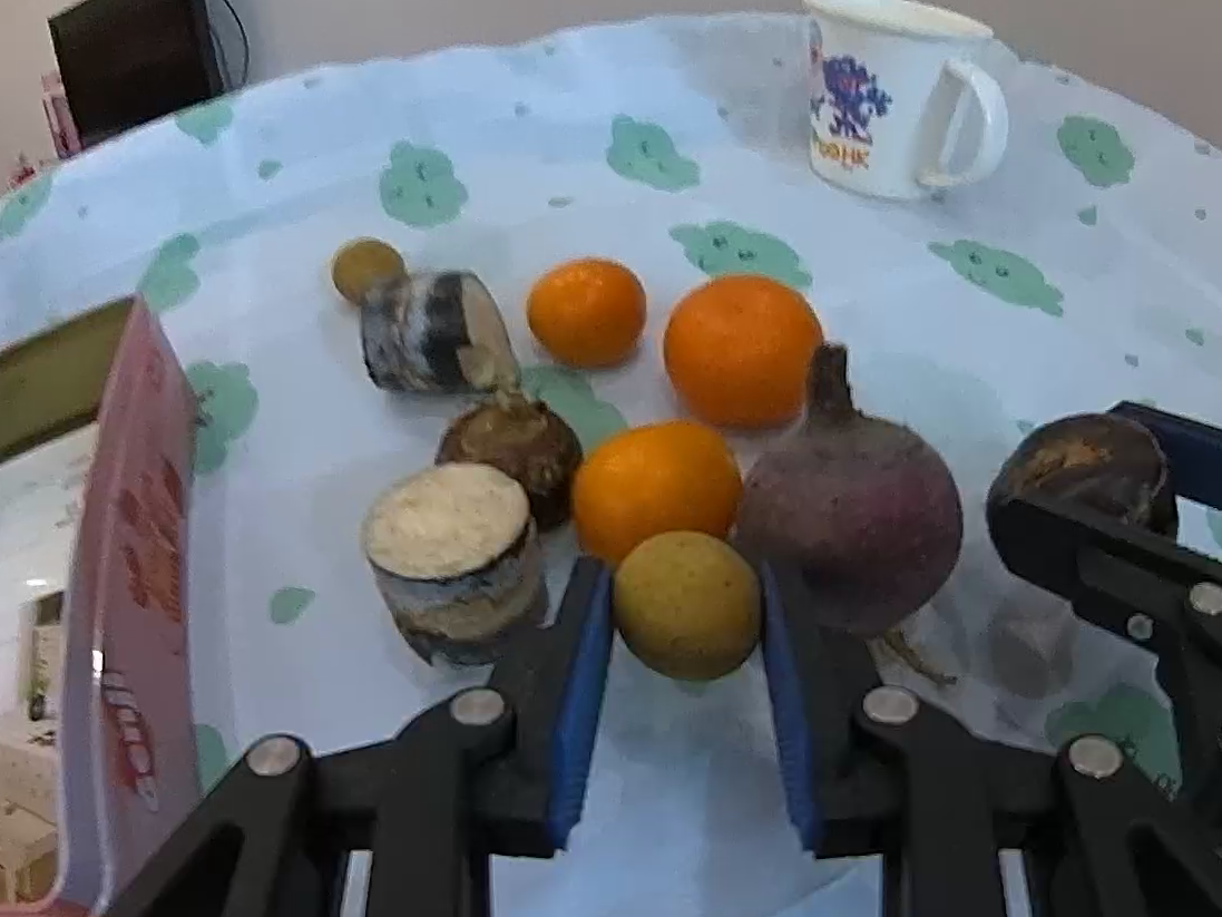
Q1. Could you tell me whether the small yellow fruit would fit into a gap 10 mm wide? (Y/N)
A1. N

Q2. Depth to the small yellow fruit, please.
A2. 105 mm

